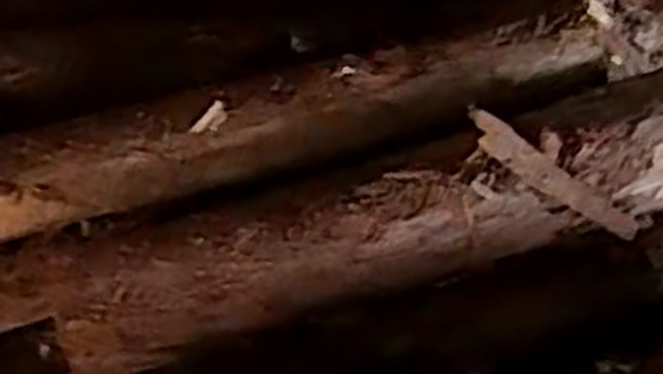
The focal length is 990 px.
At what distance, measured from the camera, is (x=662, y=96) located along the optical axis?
66.4 centimetres

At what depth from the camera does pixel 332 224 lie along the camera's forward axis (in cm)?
64.0

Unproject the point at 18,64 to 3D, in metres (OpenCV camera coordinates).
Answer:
(-0.237, -0.093, 0.749)

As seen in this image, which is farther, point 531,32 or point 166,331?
point 531,32

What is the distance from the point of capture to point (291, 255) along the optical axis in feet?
2.077

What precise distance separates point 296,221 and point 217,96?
122mm

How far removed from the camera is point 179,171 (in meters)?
0.696

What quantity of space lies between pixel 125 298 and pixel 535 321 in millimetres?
272

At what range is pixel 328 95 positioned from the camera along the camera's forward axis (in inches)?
27.35

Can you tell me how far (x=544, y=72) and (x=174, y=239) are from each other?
28.1cm

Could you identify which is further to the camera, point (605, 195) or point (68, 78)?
point (68, 78)

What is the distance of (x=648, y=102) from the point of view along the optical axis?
2.167 feet

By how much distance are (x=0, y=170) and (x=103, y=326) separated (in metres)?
0.148

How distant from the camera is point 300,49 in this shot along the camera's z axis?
0.751 metres

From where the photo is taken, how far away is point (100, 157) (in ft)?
2.272

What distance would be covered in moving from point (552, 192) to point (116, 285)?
0.950 ft

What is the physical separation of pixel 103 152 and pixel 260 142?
0.363 ft

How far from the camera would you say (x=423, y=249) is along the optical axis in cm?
65.1

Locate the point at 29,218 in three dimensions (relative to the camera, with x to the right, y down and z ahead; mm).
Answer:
(-216, 23, 707)

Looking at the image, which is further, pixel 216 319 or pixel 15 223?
pixel 15 223

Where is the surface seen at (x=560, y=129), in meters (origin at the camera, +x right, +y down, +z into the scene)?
(0.151, -0.038, 0.653)
